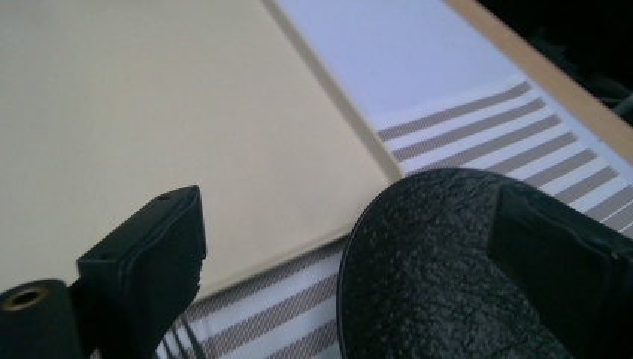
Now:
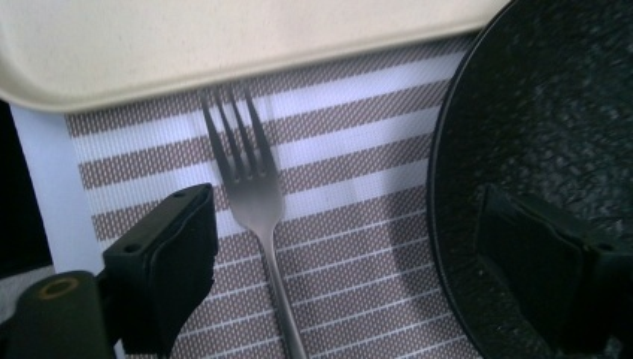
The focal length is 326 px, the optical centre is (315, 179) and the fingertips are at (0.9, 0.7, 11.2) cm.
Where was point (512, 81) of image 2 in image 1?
[384, 262]
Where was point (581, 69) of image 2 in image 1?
[428, 242]
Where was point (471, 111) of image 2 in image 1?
[361, 291]
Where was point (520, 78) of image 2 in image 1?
[389, 259]
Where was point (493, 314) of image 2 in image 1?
out of view
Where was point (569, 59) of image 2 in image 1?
[417, 237]
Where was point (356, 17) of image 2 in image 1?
[260, 244]
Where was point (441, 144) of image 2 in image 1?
[343, 322]
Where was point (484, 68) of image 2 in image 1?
[360, 258]
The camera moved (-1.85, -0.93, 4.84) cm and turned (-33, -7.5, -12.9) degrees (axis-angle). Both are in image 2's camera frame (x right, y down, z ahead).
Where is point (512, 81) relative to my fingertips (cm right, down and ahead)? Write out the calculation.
Same point in image 1: (384, 262)
Lens distortion: small
With the camera's turn undone = (384, 262) rotated by (33, 7.5, 12.9) degrees = (432, 89)
Disparity in x = 432 - 512 = -80 px
Pixels from centre = 432 - 315 = 117 px
Depth = (focal length * move right - pixels from centre * move ahead) / disparity = (326 * (-1.85) - 117 * 4.84) / (-80) = (-603.1 - 566.28) / (-80) = -1169.38 / (-80) = 14.6 cm
Right of the camera = (x - centre x) * depth / focal length = (512 - 315) * 14.6 / 326 = 8.8 cm
Down from the camera = (y - centre y) * depth / focal length = (81 - 179) * 14.6 / 326 = -4.4 cm
Offset = (right, down, depth) - fingertips = (8.8, -4.4, 14.6) - (0.9, 0.7, 11.2) = (7.9, -5.1, 3.4) cm
Is that point where the fingertips would close? no
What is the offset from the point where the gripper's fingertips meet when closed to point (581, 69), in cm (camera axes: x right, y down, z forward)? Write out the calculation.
Same point in image 1: (428, 242)
Lens distortion: small
With the camera's turn undone = (428, 242) rotated by (33, 7.5, 12.9) degrees = (488, 79)
Disparity in x = 488 - 581 = -93 px
Pixels from centre = 488 - 315 = 173 px
Depth = (focal length * move right - pixels from centre * move ahead) / disparity = (326 * (-1.85) - 173 * 4.84) / (-93) = (-603.1 - 837.32) / (-93) = -1440.42 / (-93) = 15.5 cm
Right of the camera ≈ 12.8 cm
Down from the camera ≈ -5.3 cm
Offset = (right, down, depth) - fingertips = (12.8, -5.3, 15.5) - (0.9, 0.7, 11.2) = (11.9, -6.0, 4.3) cm
Is that point where the fingertips would close? no
